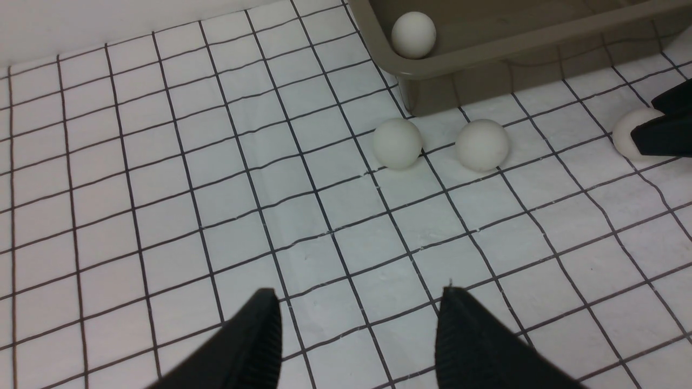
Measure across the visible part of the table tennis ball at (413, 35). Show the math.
Actual size ~ 4.0 cm
Endpoints: (391, 35), (436, 35)
Size in the image = 436 - 391 = 45 px
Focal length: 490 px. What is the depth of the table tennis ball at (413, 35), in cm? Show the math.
Depth = focal length * actual size / size in the image = 490 * 4.0 / 45 = 43.6 cm
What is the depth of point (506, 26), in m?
0.48
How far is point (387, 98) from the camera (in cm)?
44.3
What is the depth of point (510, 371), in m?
0.08
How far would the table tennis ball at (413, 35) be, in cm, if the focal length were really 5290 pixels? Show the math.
Depth = focal length * actual size / size in the image = 5290 * 4.0 / 45 = 470.2 cm
